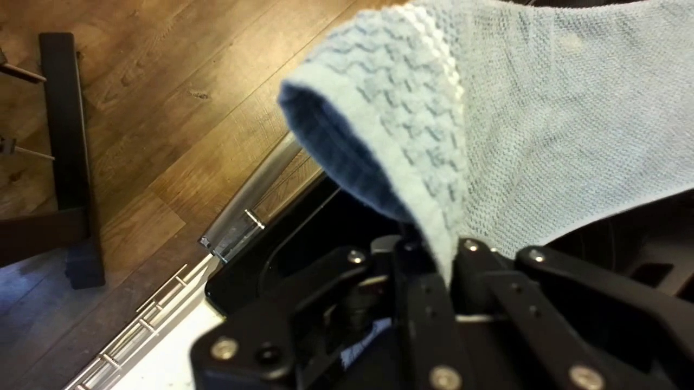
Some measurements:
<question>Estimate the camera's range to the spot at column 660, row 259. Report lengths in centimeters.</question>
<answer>Around 74.3 centimeters.</answer>
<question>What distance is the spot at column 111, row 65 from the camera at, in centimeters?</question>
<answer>Around 111.3 centimeters.</answer>
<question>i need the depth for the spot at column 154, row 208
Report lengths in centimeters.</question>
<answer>Around 114.1 centimeters.</answer>
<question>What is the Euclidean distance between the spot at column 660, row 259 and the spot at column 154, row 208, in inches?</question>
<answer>Around 47.6 inches.</answer>
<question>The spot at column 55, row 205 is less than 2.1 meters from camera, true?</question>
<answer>Yes.</answer>
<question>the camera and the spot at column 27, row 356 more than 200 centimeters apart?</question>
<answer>No.</answer>
